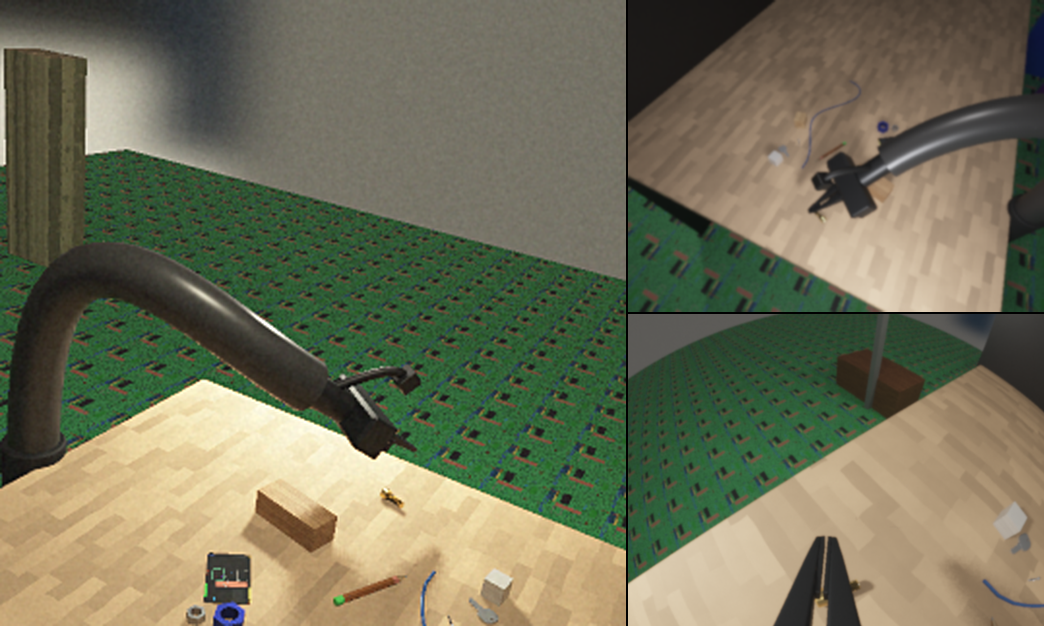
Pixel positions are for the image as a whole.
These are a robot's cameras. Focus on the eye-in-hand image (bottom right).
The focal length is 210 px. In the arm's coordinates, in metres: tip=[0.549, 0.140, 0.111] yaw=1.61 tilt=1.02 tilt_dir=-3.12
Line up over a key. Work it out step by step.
Key: pixel (1021, 544)
Where the gripper would land, going straight down: (827, 563)
Gap right in the image ≈ 0.230 m
Gap up in the image ≈ -0.002 m
Image right, in the arm's axes = (cos(yaw), sin(yaw)) = (cos(1.61), sin(1.61)) = (-0.039, 0.999)
Image up, in the arm's axes = (-sin(yaw), cos(yaw)) = (-0.999, -0.039)
Move = gap right × image right + gap up × image up = 0.230 × (-0.039, 0.999) + (-0.002) × (-0.999, -0.039) = (-0.007, 0.230) m
New position = tip + move = (0.549, 0.140) + (-0.007, 0.230) = (0.542, 0.370) m
Length of the move = √((-0.007)² + 0.230²) = 0.230 m
Lined up before moving (within 0.02 m)? 0.230 ≥ 0.02, so no
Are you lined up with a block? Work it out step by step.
Block: pixel (1009, 521)
Where the gripper would land, going straight down: (827, 563)
Gap right in the image ≈ 0.194 m
Gap up in the image ≈ 0.023 m
Image right, in the arm's axes = (cos(yaw), sin(yaw)) = (cos(1.61), sin(1.61)) = (-0.039, 0.999)
Image up, in the arm's axes = (-sin(yaw), cos(yaw)) = (-0.999, -0.039)
Move = gap right × image right + gap up × image up = 0.194 × (-0.039, 0.999) + 0.023 × (-0.999, -0.039) = (-0.031, 0.193) m
New position = tip + move = (0.549, 0.140) + (-0.031, 0.193) = (0.518, 0.333) m
Length of the move = √((-0.031)² + 0.193²) = 0.195 m
Lined up (within 0.02 m)? 0.195 ≥ 0.02, so no
